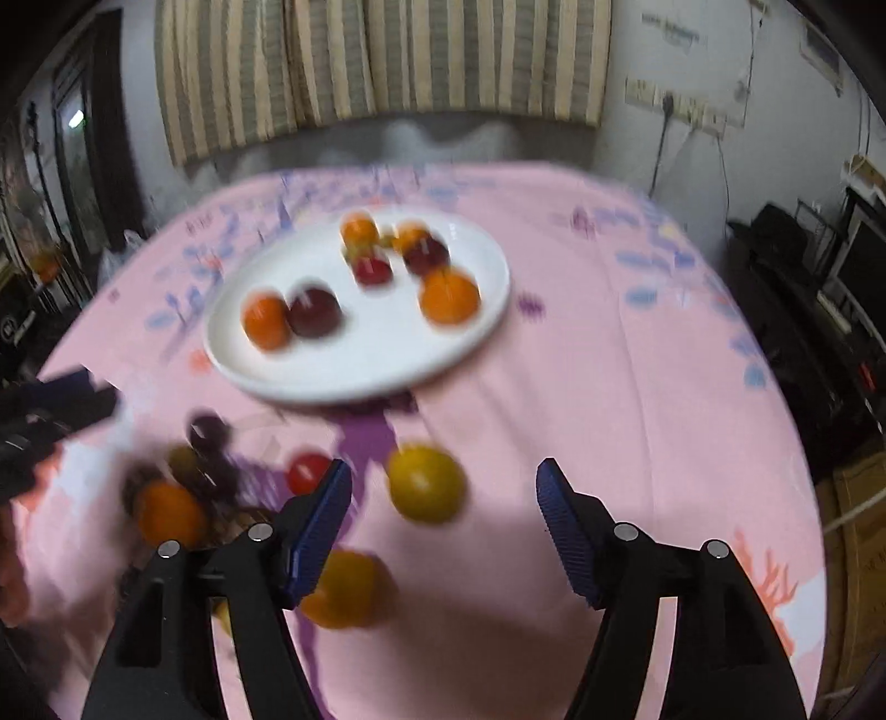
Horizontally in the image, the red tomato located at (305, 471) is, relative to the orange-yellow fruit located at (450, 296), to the left.
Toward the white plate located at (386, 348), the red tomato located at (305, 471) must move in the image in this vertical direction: up.
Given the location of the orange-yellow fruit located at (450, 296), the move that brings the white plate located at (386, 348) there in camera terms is 4.6cm to the right, 3.6cm up and 0.9cm back.
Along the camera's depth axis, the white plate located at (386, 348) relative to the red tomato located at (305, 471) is farther.
